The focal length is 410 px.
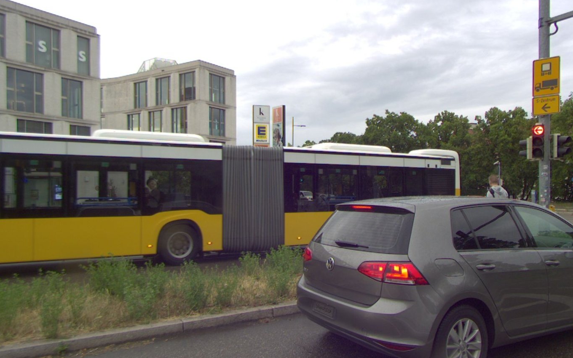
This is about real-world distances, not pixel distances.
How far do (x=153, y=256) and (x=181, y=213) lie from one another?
1.63m

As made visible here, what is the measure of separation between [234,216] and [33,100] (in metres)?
32.8

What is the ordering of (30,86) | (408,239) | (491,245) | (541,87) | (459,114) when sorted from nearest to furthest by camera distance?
1. (408,239)
2. (491,245)
3. (541,87)
4. (30,86)
5. (459,114)

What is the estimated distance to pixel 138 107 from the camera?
54863 millimetres

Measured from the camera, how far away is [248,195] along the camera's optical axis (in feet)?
34.6

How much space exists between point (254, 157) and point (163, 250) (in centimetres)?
311

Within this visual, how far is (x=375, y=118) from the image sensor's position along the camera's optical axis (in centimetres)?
6645

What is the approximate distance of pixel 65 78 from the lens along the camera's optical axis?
37629mm

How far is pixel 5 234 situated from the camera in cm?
832

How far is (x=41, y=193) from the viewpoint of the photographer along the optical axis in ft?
35.3

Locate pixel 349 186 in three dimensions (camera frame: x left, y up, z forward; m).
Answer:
(-1.97, -0.23, 12.92)

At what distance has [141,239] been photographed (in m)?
9.39

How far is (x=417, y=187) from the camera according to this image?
547 inches

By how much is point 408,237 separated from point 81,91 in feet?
135

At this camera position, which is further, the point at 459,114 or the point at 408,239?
the point at 459,114

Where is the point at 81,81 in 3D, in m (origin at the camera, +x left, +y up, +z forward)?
(18.77, 8.60, 38.45)

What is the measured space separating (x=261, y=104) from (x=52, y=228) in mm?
32958

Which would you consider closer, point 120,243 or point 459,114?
point 120,243

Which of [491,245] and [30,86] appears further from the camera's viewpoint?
[30,86]

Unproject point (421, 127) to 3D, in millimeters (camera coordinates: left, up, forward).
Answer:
(-20144, 7362, 61925)

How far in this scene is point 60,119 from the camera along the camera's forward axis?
3678 centimetres

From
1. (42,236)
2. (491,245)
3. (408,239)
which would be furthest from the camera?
(42,236)

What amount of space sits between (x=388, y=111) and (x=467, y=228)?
61.3 meters
